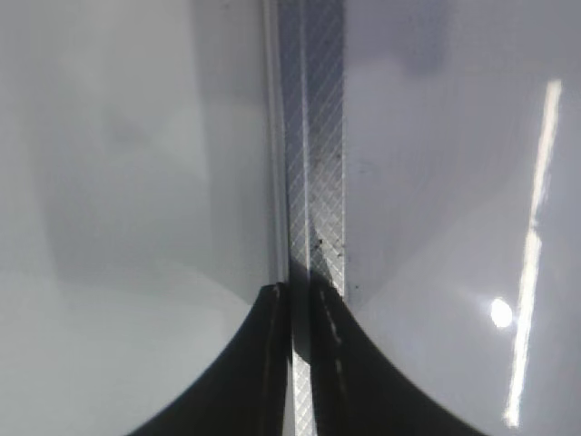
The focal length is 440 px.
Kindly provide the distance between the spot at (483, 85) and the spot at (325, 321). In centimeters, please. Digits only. 6.6
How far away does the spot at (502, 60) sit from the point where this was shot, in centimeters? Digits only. 10.5
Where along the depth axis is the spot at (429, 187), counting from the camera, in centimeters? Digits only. 11.3
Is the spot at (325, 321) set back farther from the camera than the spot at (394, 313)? no
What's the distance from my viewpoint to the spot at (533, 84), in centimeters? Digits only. 10.7
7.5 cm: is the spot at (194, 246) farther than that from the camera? yes
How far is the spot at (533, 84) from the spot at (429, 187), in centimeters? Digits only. 3.4
